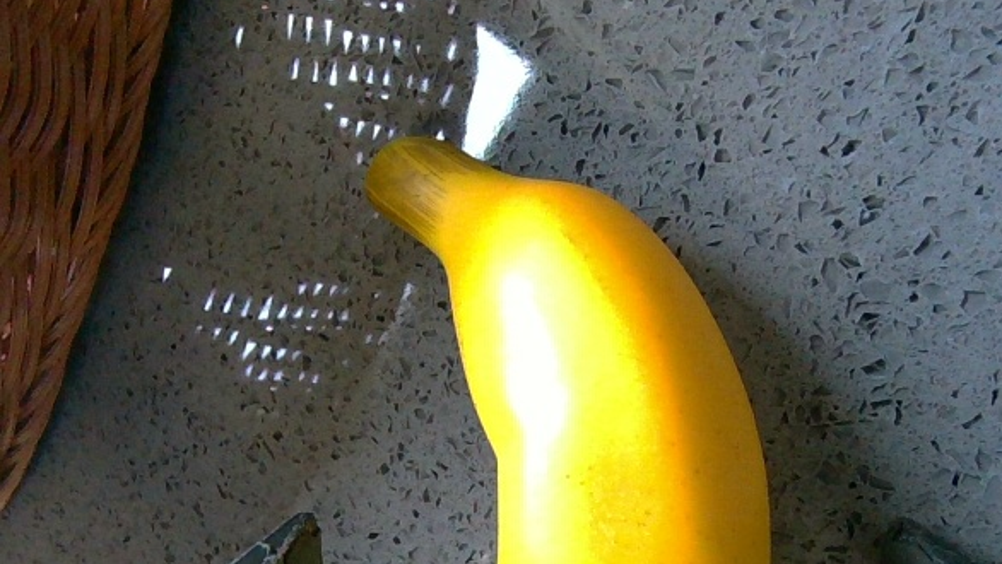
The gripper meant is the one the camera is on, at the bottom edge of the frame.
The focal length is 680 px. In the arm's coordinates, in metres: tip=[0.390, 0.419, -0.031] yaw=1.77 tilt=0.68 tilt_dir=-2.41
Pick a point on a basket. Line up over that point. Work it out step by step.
Basket: at (81, 26)
Spot straight below the gripper: (600, 536)
Error right in the picture ≈ -0.105 m
Error up in the picture ≈ 0.093 m
Picture right, in the arm's axes = (cos(yaw), sin(yaw)) = (cos(1.77), sin(1.77)) = (-0.198, 0.980)
Picture up, in the arm's axes = (-sin(yaw), cos(yaw)) = (-0.980, -0.198)
Move = error right * picture right + error up * picture up = -0.105 * (-0.198, 0.980) + 0.093 * (-0.980, -0.198) = (-0.070, -0.121) m
Target = tip + move = (0.390, 0.419) + (-0.070, -0.121) = (0.320, 0.298) m
Length of the move = sqrt((-0.070)^2 + (-0.121)^2) = 0.140 m
Lined up before moving (within 0.02 m)? 0.140 >= 0.02, so no
